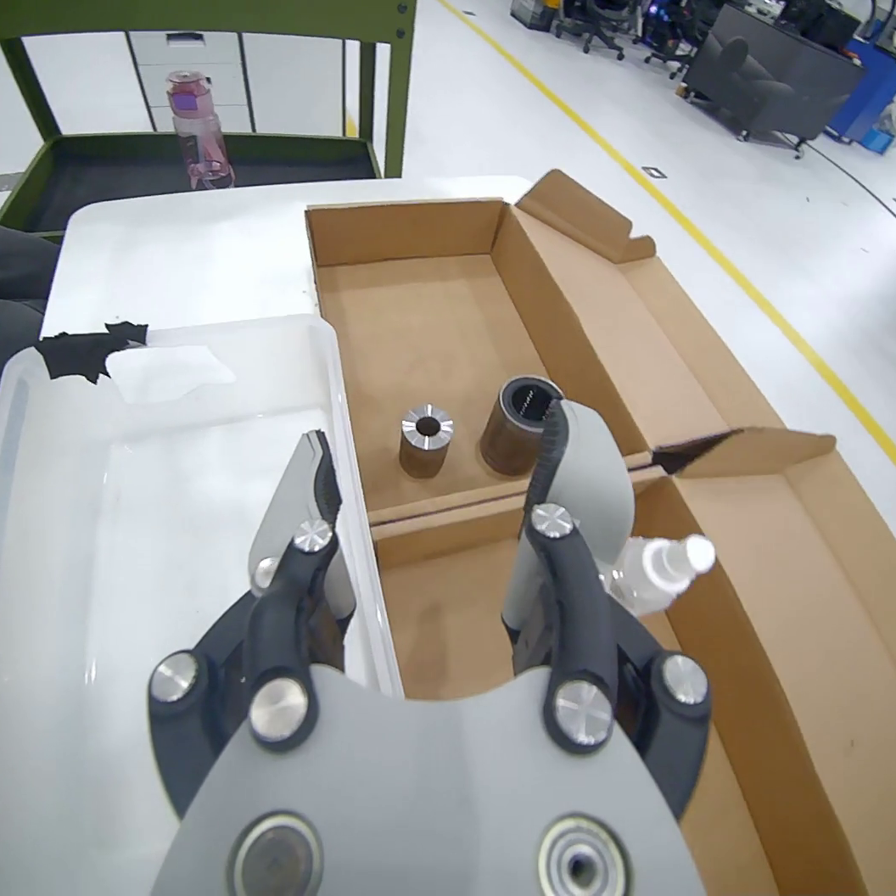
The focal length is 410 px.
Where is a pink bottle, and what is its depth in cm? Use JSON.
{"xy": [197, 126], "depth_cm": 64.0}
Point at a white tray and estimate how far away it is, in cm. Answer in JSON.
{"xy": [114, 521], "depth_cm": 28.9}
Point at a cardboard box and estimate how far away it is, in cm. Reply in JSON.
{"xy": [860, 742], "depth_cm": 23.0}
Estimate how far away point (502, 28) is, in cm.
312.7
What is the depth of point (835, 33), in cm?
229.2
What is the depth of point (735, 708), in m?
0.252
